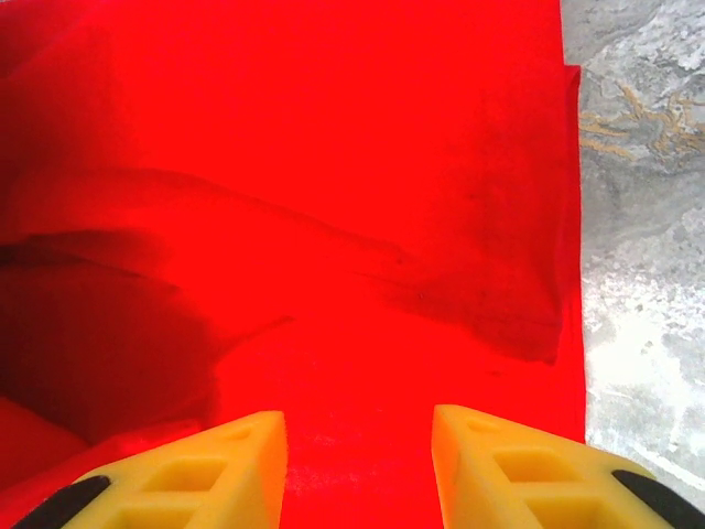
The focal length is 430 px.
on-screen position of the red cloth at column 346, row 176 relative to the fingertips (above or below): above
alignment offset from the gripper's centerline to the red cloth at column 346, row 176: 0.003m to the left / 0.039m up
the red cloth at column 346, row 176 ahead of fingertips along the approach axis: 0.066m
